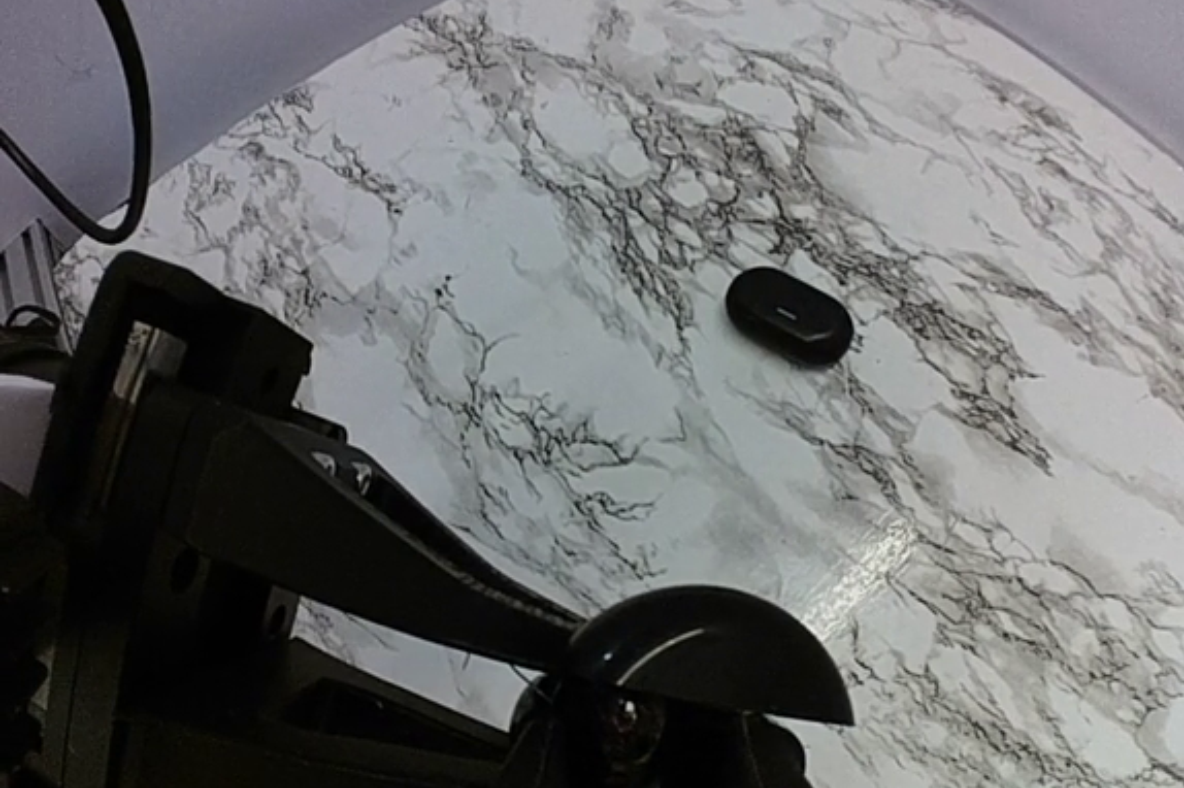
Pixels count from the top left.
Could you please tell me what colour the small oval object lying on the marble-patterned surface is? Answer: Black
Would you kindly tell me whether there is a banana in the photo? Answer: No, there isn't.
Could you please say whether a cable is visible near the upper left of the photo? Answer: Yes, a dark cable loops down near the upper left corner.
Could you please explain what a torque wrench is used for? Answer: A torque wrench is used to tighten bolts or nuts to a specific torque.
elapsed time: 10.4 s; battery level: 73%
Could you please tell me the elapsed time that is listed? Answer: 10.4 s
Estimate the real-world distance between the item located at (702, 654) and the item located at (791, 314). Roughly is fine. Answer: Roughly 268 mm.
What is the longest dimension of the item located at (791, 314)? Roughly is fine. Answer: Roughly 67 mm.
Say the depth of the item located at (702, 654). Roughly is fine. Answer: Roughly 92 mm.
